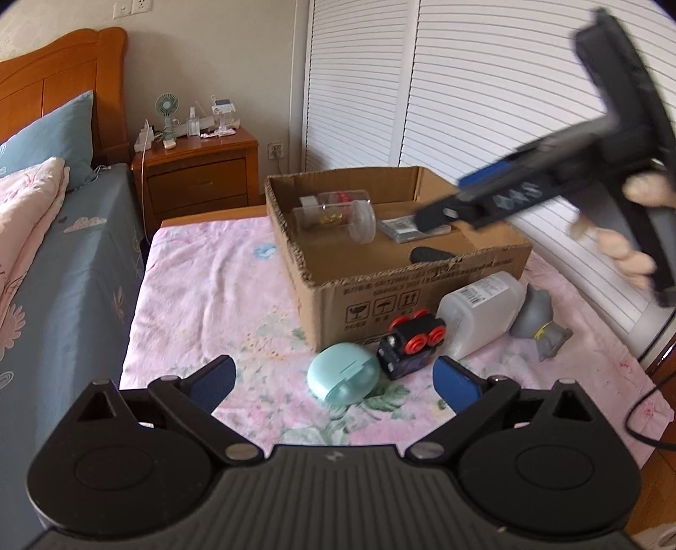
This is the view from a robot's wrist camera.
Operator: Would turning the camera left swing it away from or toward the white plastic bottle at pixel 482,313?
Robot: Away from
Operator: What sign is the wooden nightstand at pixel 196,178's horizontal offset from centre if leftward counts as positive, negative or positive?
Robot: Positive
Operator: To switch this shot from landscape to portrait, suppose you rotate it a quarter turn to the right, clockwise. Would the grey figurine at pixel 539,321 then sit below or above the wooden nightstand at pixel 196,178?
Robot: Below
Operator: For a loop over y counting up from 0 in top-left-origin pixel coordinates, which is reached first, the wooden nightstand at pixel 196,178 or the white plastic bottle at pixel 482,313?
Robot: The wooden nightstand
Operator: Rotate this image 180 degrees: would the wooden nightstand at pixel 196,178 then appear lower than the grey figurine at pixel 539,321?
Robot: Yes
